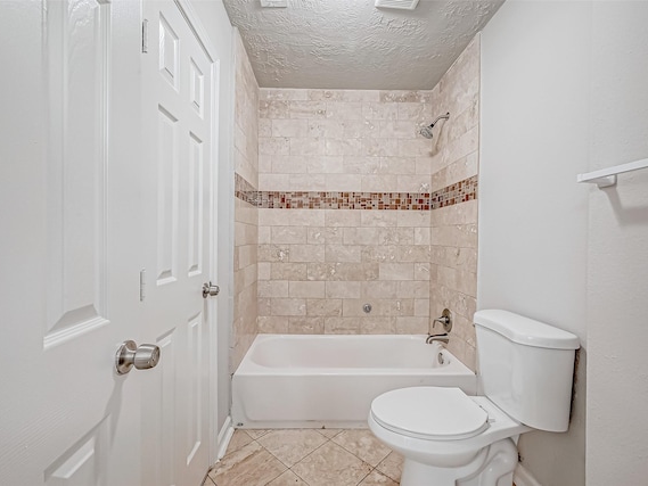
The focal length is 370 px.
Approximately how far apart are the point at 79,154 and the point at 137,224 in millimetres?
227

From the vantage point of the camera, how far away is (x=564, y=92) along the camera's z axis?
1.48m

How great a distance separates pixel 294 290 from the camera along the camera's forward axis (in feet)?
9.58

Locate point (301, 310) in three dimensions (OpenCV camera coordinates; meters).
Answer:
(-0.18, 0.54, 2.92)

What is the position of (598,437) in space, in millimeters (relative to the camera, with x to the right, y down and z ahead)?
(705, 500, 947)

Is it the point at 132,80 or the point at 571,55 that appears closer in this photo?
the point at 132,80

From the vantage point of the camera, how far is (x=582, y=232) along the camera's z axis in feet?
4.51

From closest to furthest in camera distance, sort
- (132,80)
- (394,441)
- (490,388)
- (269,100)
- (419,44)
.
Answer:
(132,80), (394,441), (490,388), (419,44), (269,100)

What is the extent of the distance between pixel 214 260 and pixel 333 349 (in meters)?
1.45

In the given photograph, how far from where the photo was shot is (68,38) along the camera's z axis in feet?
1.93

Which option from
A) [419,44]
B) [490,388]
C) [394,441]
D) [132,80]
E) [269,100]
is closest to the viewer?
[132,80]

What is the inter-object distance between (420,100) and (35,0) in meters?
2.80

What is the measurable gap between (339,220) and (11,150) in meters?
2.52

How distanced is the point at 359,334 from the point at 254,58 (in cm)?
216

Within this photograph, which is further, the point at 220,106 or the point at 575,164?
the point at 220,106

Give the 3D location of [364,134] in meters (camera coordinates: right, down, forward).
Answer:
(0.33, -0.86, 2.91)

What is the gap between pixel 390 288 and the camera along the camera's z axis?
294cm

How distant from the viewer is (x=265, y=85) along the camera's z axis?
9.33ft

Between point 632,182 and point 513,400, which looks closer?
point 632,182

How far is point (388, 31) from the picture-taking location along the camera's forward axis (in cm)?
210

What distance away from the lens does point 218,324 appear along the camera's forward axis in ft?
6.07

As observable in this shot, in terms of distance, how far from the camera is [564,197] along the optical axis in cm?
147

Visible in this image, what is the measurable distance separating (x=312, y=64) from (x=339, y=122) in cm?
53
